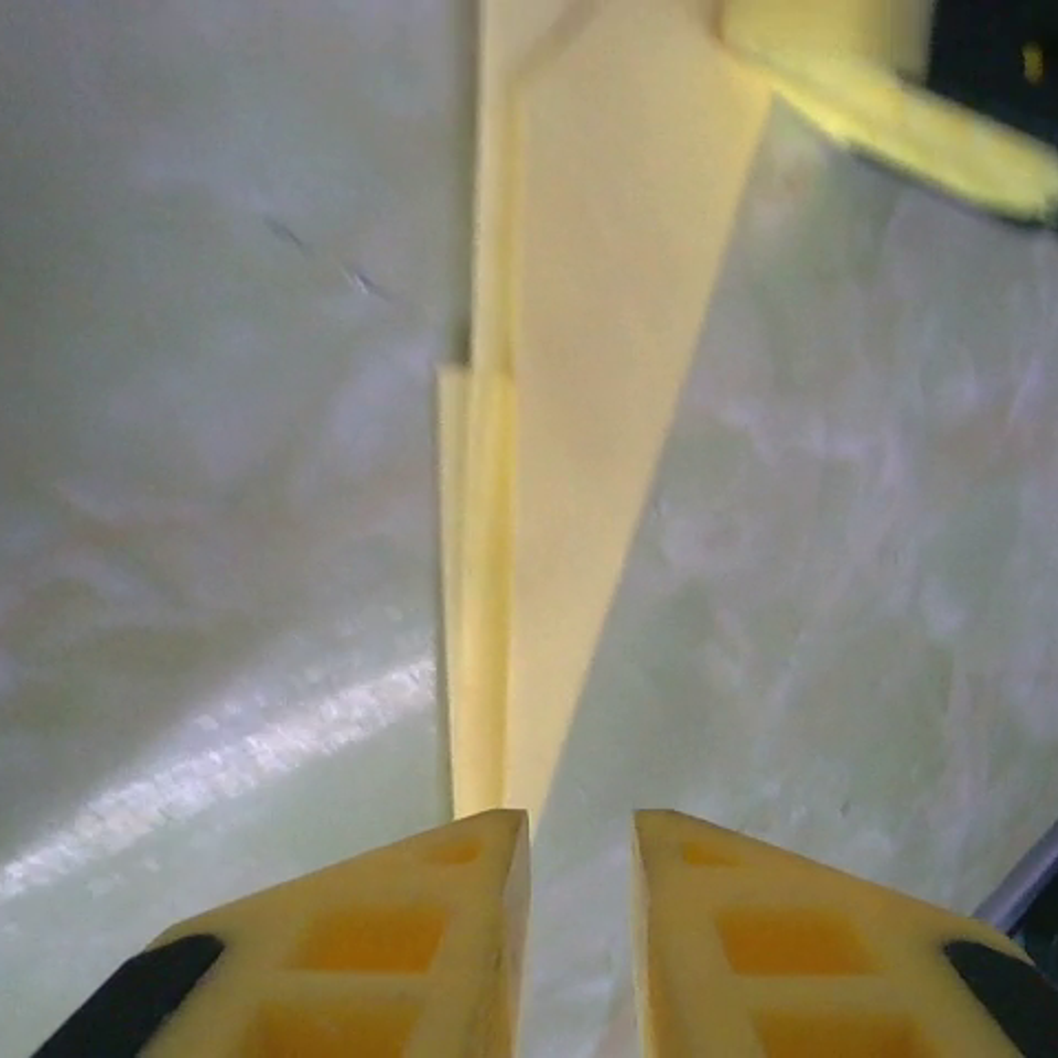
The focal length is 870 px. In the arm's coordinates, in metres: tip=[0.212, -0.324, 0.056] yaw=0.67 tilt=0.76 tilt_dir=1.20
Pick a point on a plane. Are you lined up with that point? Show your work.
Plane: pixel (574, 419)
Going straight down, the gripper lands at: (393, 691)
Error right in the image: about 0.032 m
Error up in the image: about 0.040 m
Image right, in the arm's axes = (cos(yaw), sin(yaw)) = (cos(0.67), sin(0.67)) = (0.784, 0.621)
Image up, in the arm's axes = (-sin(yaw), cos(yaw)) = (-0.621, 0.784)
Move = error right * image right + error up * image up = 0.032 * (0.784, 0.621) + 0.040 * (-0.621, 0.784) = (0.000, 0.051) m
Target = tip + move = (0.212, -0.324) + (0.000, 0.051) = (0.212, -0.273) m
Length of the move = sqrt(0.000^2 + 0.051^2) = 0.051 m
Lined up (within 0.02 m)? 0.051 >= 0.02, so no
